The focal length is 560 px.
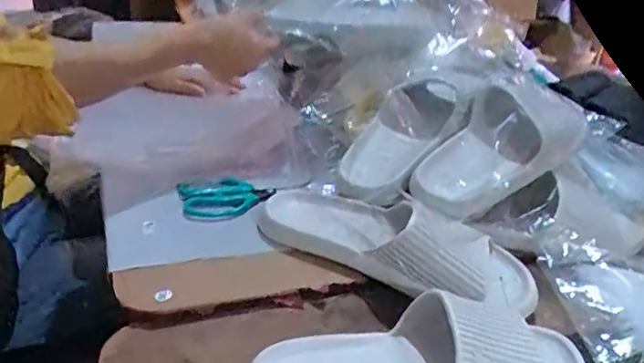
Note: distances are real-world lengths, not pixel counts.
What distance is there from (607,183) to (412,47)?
1.106ft

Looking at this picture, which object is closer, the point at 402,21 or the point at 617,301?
the point at 617,301

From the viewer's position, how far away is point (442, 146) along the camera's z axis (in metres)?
0.66

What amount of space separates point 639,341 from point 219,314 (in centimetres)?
38.9

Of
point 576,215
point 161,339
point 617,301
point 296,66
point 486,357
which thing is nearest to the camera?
point 486,357

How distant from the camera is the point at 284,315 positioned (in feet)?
1.72

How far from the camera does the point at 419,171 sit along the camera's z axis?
0.62 meters

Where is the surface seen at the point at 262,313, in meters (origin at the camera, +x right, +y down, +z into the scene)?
(-0.055, 0.122, 0.520)

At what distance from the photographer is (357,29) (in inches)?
29.81

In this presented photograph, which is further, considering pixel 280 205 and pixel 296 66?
pixel 296 66

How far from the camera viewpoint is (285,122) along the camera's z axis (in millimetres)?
722

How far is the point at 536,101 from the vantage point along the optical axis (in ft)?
2.18

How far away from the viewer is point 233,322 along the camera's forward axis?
51.2 cm

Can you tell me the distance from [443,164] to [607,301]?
214mm

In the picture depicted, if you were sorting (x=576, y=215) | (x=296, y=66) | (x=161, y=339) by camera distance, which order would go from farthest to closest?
(x=296, y=66) > (x=576, y=215) > (x=161, y=339)

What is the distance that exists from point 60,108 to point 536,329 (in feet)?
1.77

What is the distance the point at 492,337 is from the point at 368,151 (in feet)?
0.96

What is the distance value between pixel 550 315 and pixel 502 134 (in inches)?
7.80

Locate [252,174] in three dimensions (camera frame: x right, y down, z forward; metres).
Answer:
(-0.091, -0.009, 0.732)

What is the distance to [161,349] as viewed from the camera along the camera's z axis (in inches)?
19.22

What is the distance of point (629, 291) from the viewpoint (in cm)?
57.4

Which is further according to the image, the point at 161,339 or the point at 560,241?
the point at 560,241

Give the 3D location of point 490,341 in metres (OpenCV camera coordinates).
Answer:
(0.131, 0.124, 0.437)
